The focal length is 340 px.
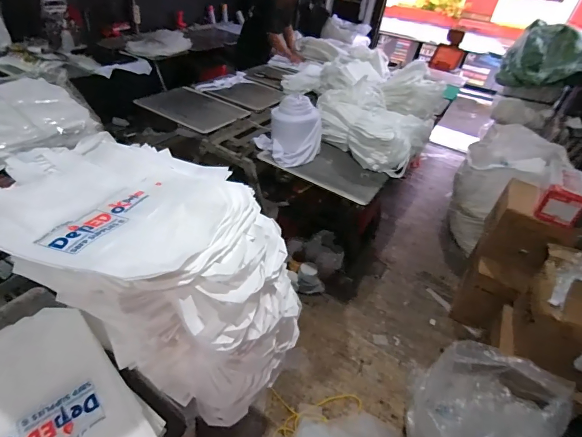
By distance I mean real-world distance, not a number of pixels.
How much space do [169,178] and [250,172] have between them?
0.845 metres

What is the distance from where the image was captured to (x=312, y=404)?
161.1 centimetres

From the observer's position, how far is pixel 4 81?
49.89 inches

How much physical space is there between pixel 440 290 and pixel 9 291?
2195 millimetres

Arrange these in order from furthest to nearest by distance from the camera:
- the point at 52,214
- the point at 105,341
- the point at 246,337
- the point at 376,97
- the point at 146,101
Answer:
the point at 146,101
the point at 376,97
the point at 105,341
the point at 52,214
the point at 246,337

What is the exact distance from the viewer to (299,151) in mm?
1587

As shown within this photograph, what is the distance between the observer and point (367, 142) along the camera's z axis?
62.52 inches

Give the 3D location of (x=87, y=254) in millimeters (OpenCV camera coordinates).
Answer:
(-340, 60, 555)

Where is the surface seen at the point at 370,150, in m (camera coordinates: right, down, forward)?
(0.374, -0.326, 1.626)

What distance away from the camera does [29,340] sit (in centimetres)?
70.4

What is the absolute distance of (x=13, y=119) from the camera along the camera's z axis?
118.6cm

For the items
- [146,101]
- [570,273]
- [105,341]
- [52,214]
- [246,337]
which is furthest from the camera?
[146,101]

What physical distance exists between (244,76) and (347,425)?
2.296 m

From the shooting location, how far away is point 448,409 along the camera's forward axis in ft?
5.147

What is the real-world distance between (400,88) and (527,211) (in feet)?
2.921

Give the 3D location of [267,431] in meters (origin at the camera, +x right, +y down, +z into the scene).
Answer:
(-0.102, 0.882, 1.454)

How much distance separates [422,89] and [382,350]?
140.7cm

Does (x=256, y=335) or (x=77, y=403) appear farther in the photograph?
(x=77, y=403)

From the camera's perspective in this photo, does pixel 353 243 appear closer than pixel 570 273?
No

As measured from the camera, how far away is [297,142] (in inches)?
62.01

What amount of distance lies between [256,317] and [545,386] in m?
1.317

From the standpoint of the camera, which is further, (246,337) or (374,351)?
(374,351)

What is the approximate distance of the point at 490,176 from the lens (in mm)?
2145
